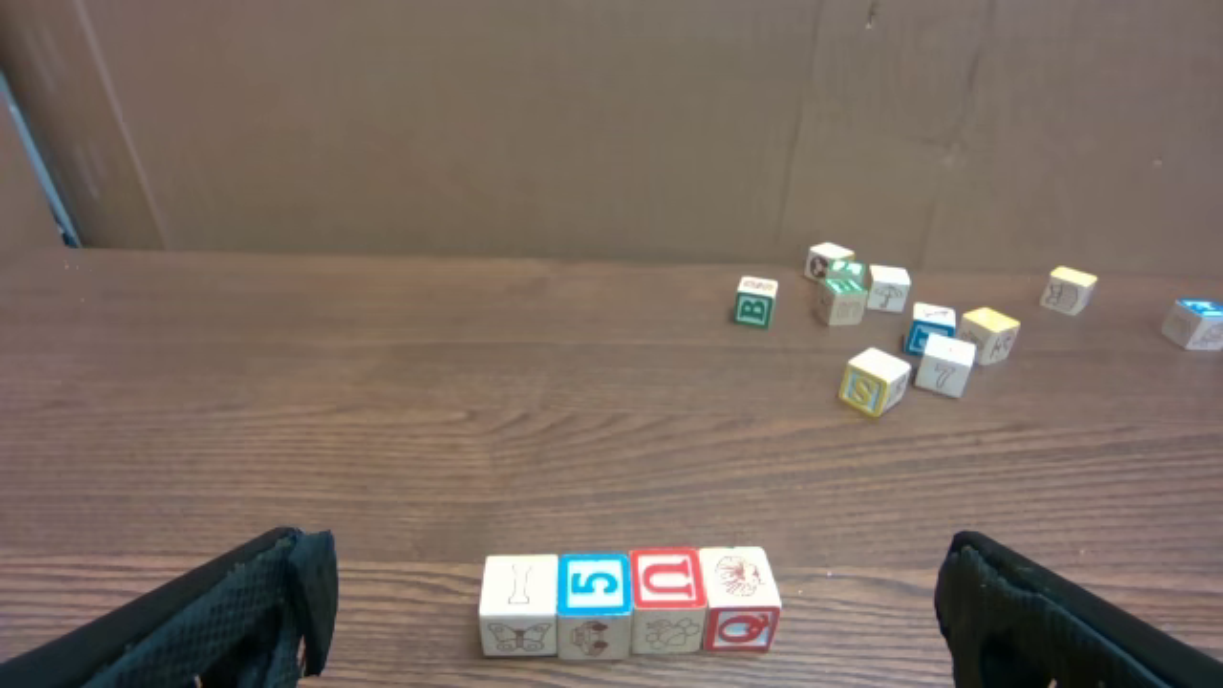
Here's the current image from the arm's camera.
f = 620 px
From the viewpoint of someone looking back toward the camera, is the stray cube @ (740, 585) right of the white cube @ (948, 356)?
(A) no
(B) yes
B
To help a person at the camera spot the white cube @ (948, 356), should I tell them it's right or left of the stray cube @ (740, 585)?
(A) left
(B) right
B
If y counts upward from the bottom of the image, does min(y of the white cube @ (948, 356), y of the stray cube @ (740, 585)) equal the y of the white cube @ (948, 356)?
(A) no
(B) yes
A
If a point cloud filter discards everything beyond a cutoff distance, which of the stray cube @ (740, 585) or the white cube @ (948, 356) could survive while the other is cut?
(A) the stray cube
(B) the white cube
A
